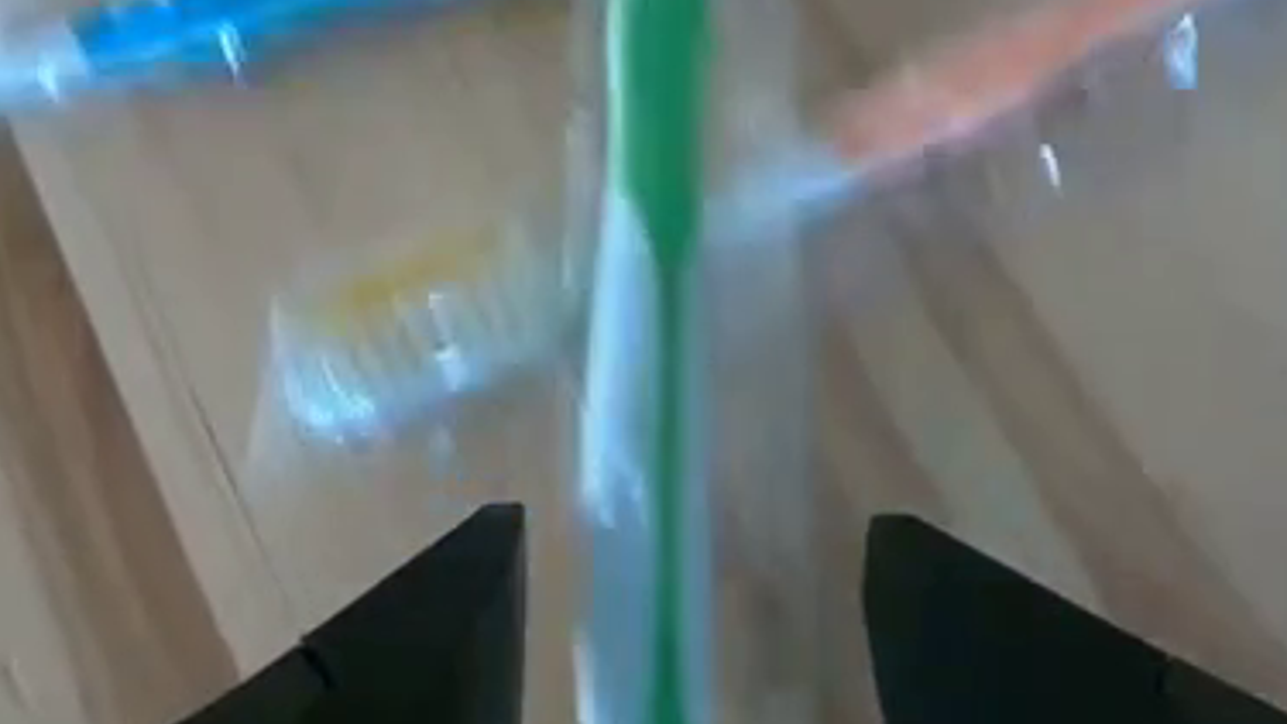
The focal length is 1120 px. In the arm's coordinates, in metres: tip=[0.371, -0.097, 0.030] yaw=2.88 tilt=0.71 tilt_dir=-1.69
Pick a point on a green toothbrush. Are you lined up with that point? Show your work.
Green toothbrush: at (643, 451)
Spot straight below the gripper: (707, 602)
Gap right in the image ≈ -0.008 m
Gap up in the image ≈ 0.017 m
Image right, in the arm's axes = (cos(yaw), sin(yaw)) = (cos(2.88), sin(2.88)) = (-0.966, 0.259)
Image up, in the arm's axes = (-sin(yaw), cos(yaw)) = (-0.259, -0.966)
Move = gap right · image right + gap up · image up = -0.008 · (-0.966, 0.259) + 0.017 · (-0.259, -0.966) = (0.003, -0.018) m
Goal = tip + move = (0.371, -0.097) + (0.003, -0.018) = (0.374, -0.115) m
Length of the move = √(0.003² + (-0.018)²) = 0.018 m
Lined up (within 0.02 m)? 0.018 < 0.02, so yes
